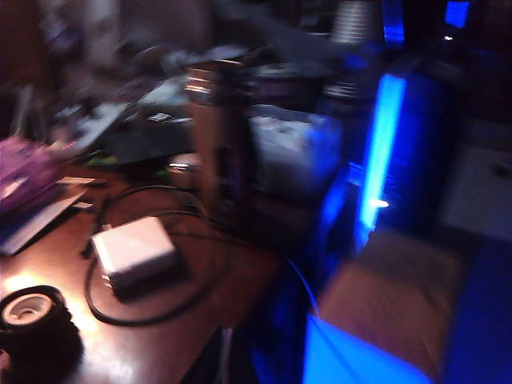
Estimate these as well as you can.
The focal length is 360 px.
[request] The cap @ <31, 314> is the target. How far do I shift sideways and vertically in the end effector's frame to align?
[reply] 0.212 meters to the left, 0.199 meters down.
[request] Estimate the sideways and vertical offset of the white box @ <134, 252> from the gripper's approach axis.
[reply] 0.146 meters to the left, 0.204 meters down.
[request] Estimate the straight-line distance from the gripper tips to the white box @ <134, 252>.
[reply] Approximately 0.363 meters.
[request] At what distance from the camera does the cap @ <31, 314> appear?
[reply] Approximately 0.346 meters.
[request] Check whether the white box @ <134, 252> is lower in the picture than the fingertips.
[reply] No.
